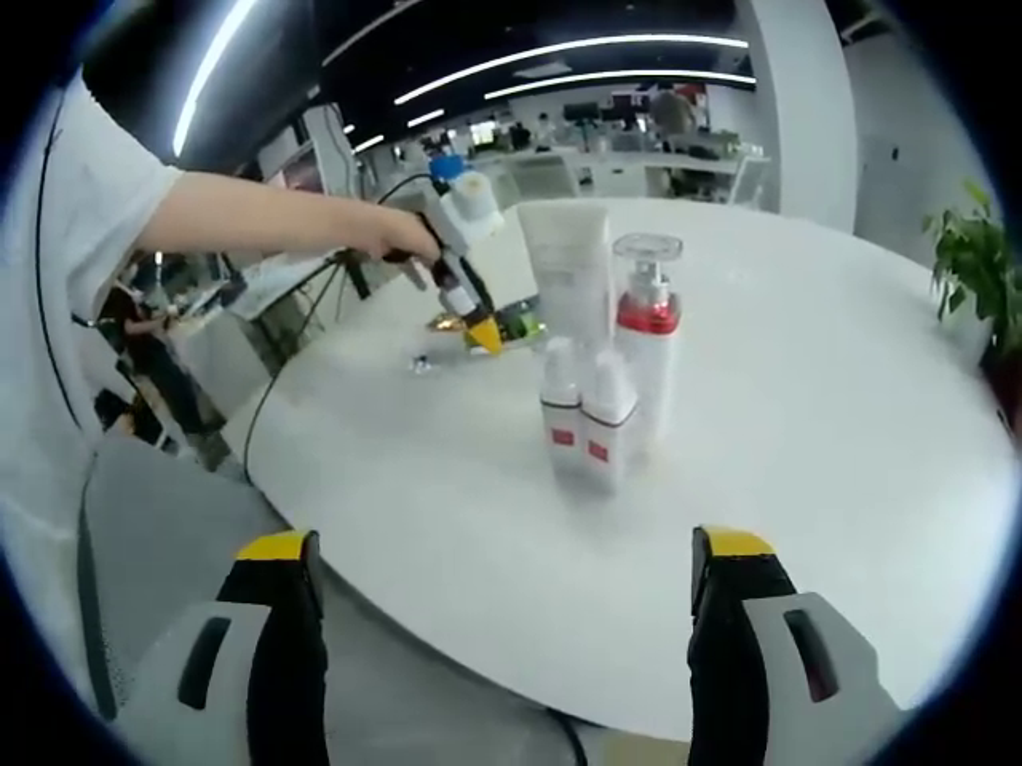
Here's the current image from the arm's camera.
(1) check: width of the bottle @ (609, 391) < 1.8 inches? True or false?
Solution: True
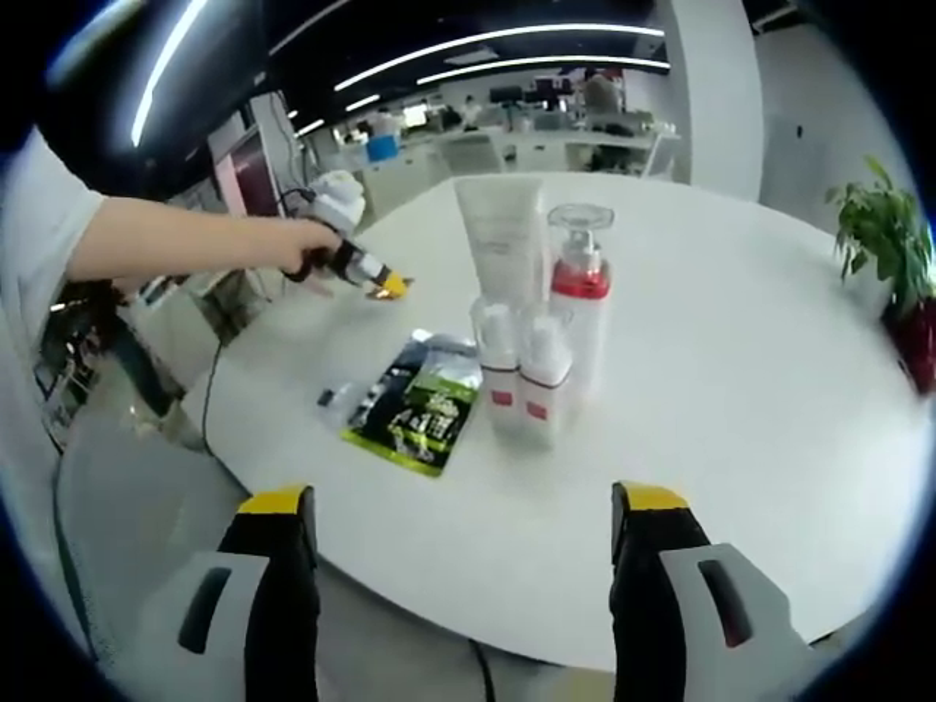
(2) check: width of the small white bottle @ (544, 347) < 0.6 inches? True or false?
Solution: False
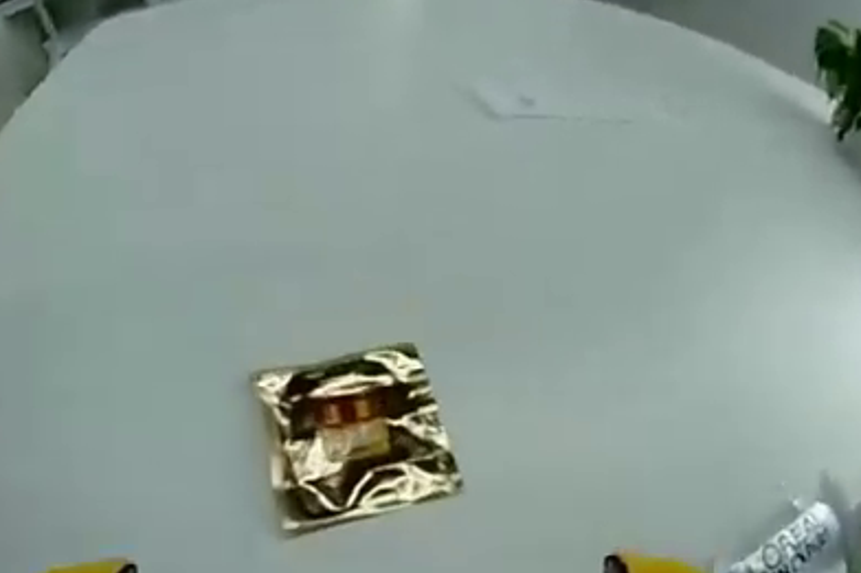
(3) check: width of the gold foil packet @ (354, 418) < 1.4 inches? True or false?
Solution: False
